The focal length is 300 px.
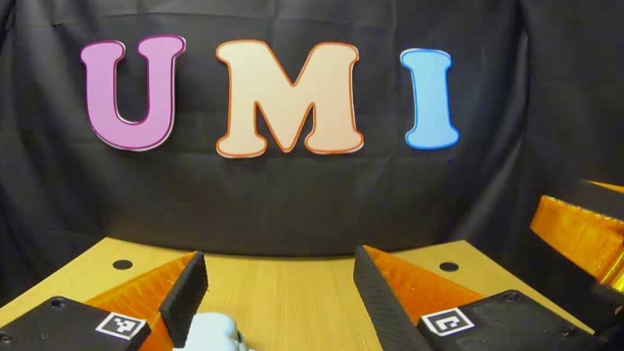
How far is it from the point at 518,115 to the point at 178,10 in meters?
1.00

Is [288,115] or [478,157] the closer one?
[288,115]

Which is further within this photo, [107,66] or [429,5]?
[429,5]

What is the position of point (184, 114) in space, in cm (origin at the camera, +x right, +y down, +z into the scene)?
(-29.5, -15.4, 61.0)

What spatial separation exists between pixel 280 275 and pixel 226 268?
0.14 meters

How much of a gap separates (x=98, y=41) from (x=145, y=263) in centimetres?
67.6

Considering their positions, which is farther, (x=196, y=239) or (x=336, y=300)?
(x=196, y=239)

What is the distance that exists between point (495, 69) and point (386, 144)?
42.5 centimetres

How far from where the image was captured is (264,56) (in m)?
0.59

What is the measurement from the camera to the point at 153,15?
52.4cm

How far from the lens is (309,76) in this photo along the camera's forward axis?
62.2 cm

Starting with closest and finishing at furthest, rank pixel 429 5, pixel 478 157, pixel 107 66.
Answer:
pixel 107 66, pixel 429 5, pixel 478 157

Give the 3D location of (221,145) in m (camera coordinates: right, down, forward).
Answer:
(-0.208, -0.074, 0.645)

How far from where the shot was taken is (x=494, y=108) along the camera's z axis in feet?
2.33

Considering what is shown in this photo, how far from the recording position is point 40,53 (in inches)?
19.01

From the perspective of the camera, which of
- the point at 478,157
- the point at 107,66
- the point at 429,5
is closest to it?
the point at 107,66

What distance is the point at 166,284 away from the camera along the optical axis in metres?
0.10

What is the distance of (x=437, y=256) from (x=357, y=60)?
0.65 metres

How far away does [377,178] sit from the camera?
729 millimetres

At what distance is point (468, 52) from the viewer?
0.68 metres

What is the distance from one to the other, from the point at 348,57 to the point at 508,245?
2.561 feet

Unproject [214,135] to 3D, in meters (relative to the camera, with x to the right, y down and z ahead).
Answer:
(-0.224, -0.099, 0.636)

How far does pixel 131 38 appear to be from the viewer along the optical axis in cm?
53.1
